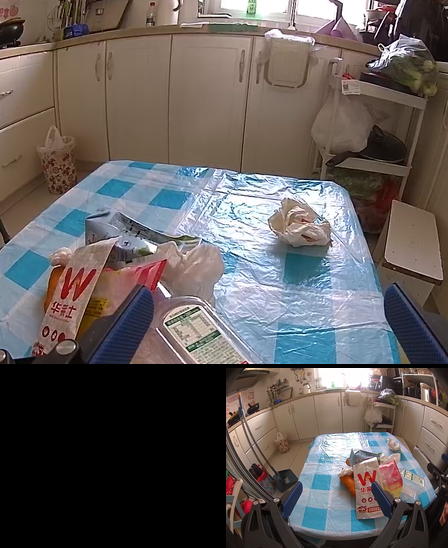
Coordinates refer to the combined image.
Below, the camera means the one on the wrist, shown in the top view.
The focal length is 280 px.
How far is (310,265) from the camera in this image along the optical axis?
318mm

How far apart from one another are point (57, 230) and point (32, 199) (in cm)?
121.0

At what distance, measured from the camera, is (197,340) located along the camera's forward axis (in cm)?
16.5

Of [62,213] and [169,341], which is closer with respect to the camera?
[169,341]

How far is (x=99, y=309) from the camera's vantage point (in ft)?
0.636

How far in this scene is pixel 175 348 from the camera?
0.160 meters

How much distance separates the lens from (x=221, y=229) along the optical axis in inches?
15.14

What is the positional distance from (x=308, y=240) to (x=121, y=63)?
1.281 m

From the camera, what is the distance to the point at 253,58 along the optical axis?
1.114 meters

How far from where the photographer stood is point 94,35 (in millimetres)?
1203

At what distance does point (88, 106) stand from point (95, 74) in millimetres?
175

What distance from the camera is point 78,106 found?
4.537 feet

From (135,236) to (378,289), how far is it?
0.909 ft

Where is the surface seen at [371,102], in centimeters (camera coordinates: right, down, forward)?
(55.6, -32.4, 96.2)

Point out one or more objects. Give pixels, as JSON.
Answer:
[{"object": "clear plastic tray", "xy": [213, 353]}]

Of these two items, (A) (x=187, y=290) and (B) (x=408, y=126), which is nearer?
(A) (x=187, y=290)

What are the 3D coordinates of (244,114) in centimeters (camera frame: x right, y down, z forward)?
(8.5, -29.9, 122.4)

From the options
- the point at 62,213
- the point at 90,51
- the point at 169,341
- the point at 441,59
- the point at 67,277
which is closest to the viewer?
the point at 169,341
